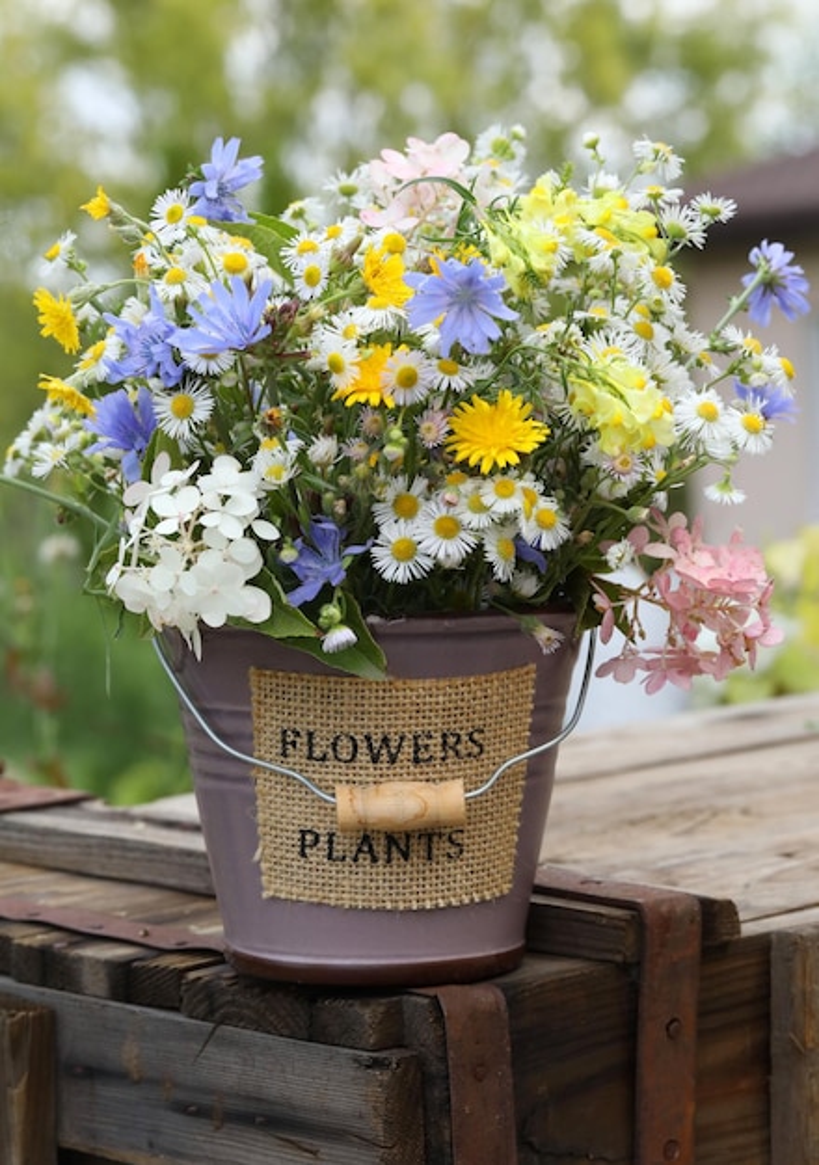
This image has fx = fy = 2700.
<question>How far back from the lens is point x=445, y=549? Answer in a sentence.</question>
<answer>It's about 0.857 m away.</answer>
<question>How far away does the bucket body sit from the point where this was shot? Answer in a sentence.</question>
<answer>The bucket body sits about 0.887 m away.</answer>
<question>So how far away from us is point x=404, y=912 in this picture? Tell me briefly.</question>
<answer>0.899 m.</answer>
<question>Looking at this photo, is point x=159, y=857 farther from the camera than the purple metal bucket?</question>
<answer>yes</answer>
